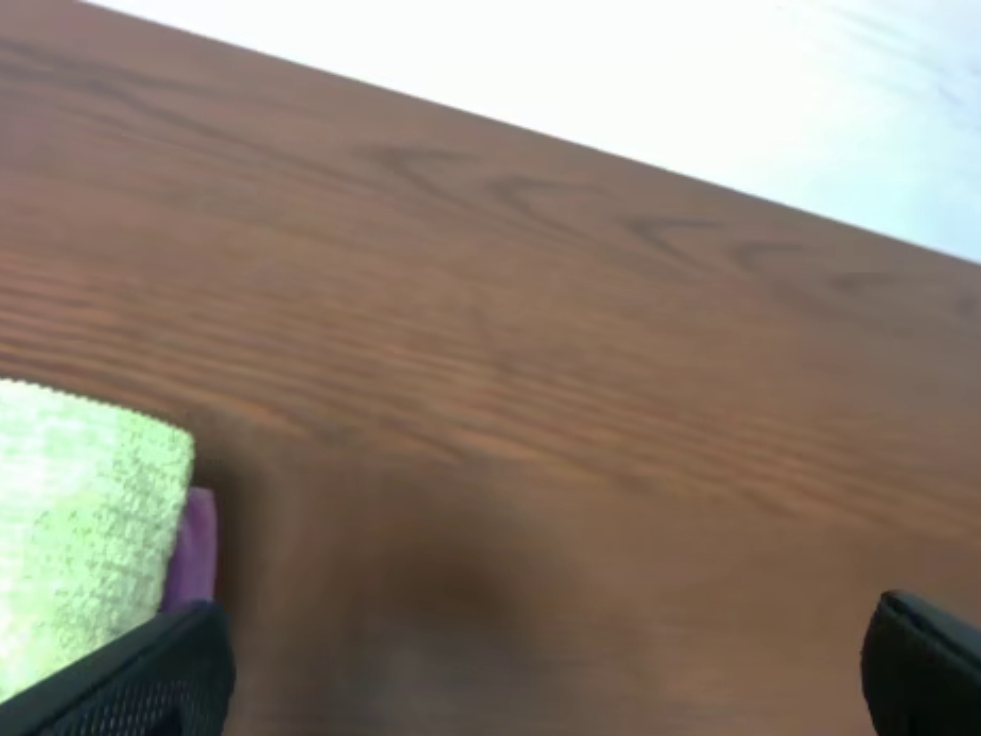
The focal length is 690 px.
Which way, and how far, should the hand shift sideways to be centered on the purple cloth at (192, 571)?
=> 12.5 centimeters to the left
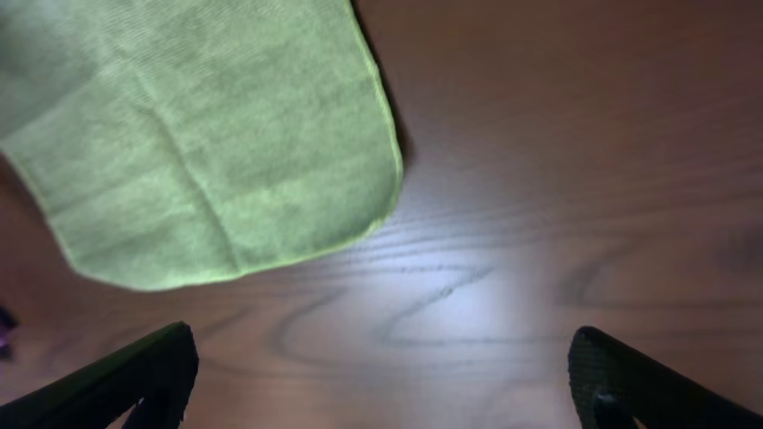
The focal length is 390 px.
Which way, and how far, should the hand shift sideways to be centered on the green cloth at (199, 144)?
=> 12.4 centimeters to the left
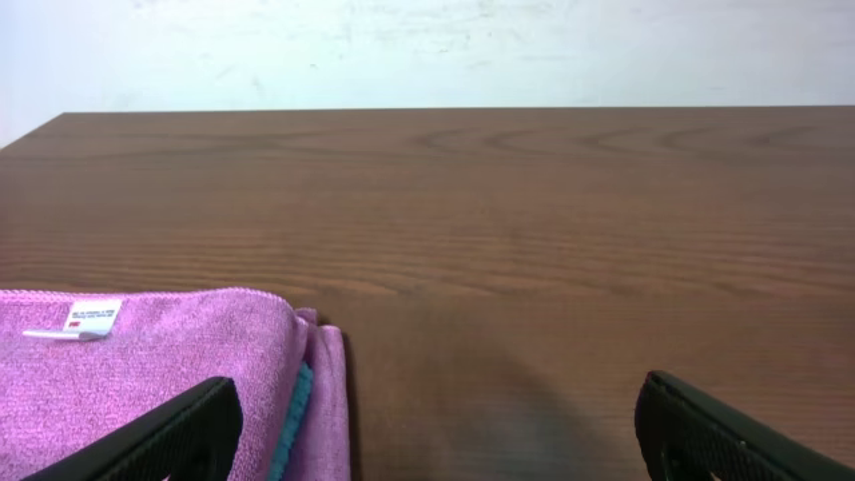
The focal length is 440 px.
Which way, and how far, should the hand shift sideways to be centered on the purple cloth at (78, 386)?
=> 14.4 centimeters to the left
